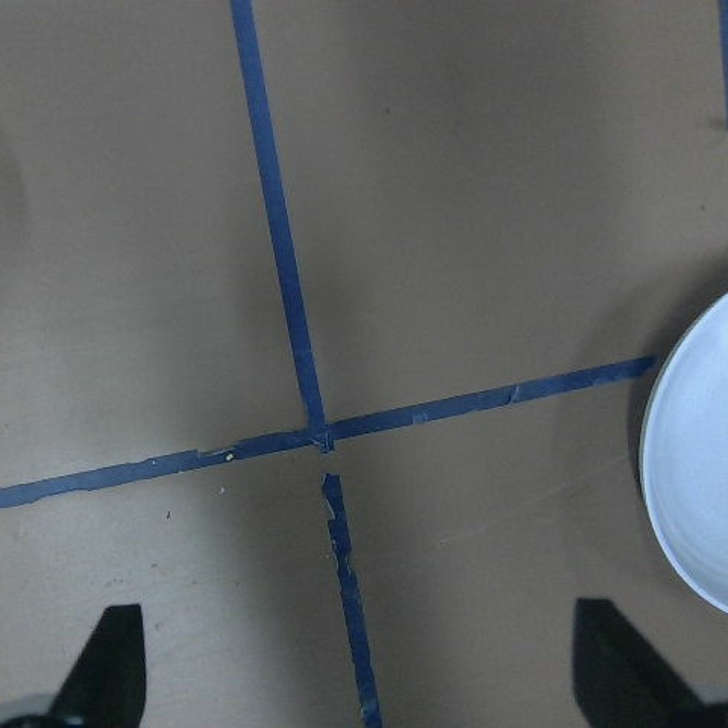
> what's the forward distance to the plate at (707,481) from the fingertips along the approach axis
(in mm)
approximately 218 millimetres
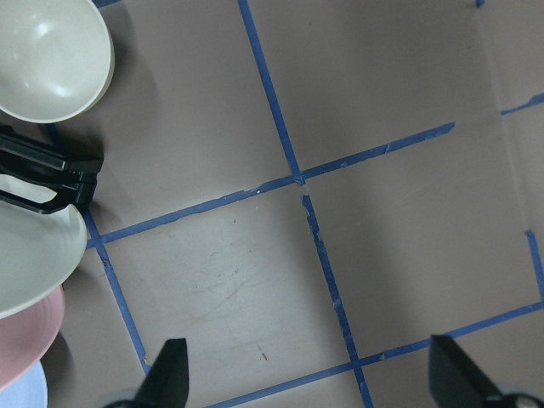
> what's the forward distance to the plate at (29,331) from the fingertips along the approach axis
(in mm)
approximately 227 millimetres
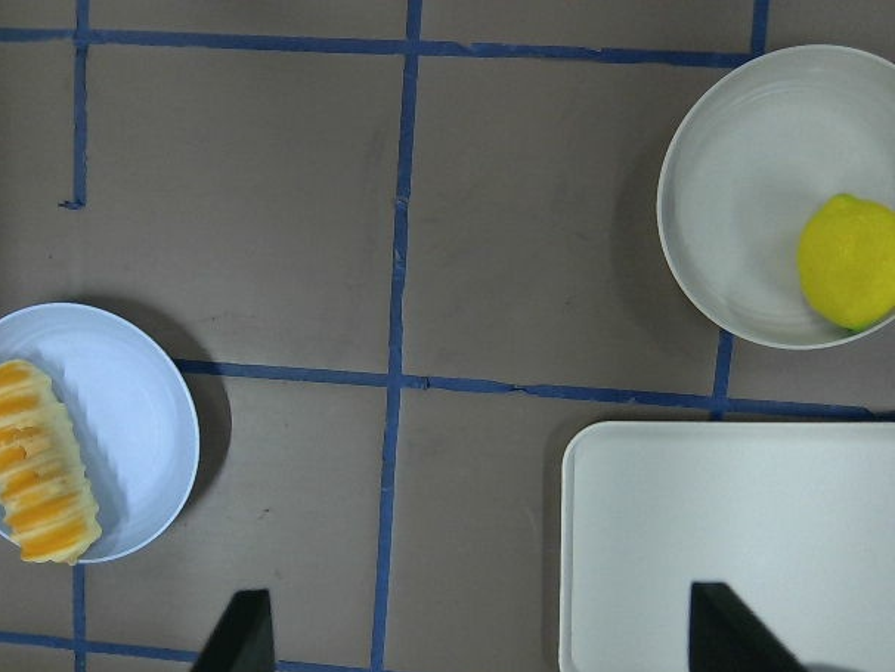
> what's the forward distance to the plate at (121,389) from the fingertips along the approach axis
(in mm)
approximately 367 millimetres
